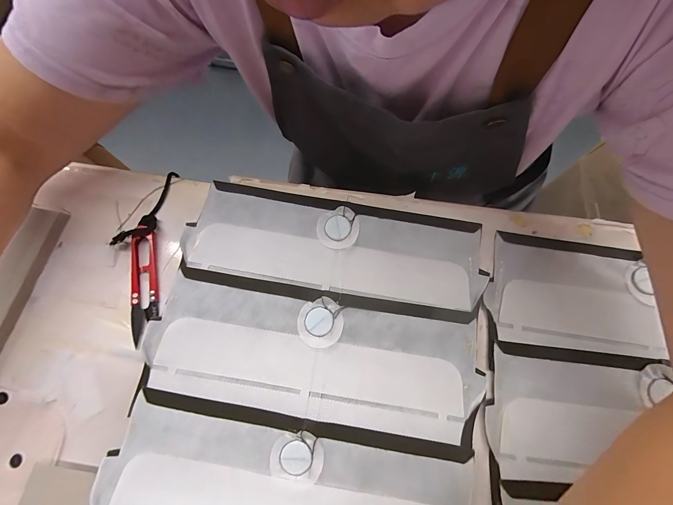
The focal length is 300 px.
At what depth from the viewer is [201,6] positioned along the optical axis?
8.19 inches

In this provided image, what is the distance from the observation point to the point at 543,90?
19.1cm

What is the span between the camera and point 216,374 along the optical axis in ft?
0.71

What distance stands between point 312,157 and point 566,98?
23.4cm

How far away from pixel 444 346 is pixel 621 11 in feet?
0.68

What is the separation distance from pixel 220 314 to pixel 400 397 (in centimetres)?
14.7

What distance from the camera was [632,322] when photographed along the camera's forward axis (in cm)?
22.9

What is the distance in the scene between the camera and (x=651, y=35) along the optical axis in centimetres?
13.9

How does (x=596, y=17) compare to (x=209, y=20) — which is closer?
(x=596, y=17)

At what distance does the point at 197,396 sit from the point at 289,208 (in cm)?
15.6

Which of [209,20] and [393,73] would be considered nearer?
[393,73]

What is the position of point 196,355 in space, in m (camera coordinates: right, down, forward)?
(-0.103, 0.076, 0.221)

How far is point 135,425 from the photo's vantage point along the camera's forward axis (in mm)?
206

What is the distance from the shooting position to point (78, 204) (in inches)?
11.20

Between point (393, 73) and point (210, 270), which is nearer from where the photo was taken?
point (393, 73)

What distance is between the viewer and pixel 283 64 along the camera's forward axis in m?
0.24

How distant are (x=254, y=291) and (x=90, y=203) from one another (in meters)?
0.19

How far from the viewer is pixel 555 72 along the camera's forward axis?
17.8 cm

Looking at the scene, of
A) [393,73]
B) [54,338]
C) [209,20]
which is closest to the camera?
[393,73]

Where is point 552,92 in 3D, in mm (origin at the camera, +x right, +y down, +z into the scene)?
(136, -100, 188)

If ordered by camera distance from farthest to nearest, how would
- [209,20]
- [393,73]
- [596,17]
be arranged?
[209,20] > [393,73] > [596,17]

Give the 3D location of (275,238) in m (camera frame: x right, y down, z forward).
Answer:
(-0.050, -0.011, 0.247)

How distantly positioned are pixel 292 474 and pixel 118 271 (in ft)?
0.72
